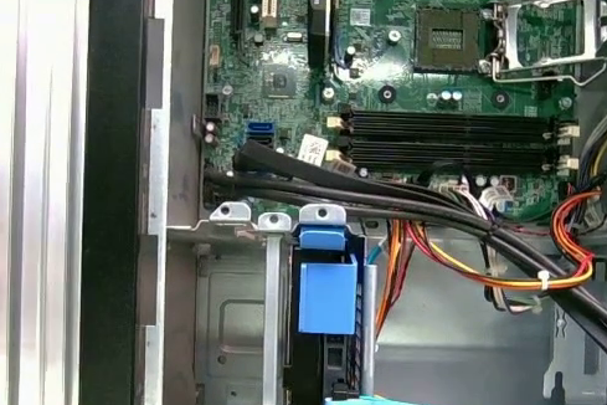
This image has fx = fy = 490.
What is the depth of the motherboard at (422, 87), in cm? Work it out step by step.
Real span ~ 24.5 cm
Opposite edges: (206, 79), (574, 93)
Span in pixels = sqrt((574 - 206)**2 + (93 - 79)**2) = 368 px
Depth = focal length * real span / span in pixels = 490 * 24.5 / 368 = 32.6 cm
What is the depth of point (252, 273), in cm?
34.0
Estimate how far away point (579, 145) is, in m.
0.330
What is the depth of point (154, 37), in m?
0.172
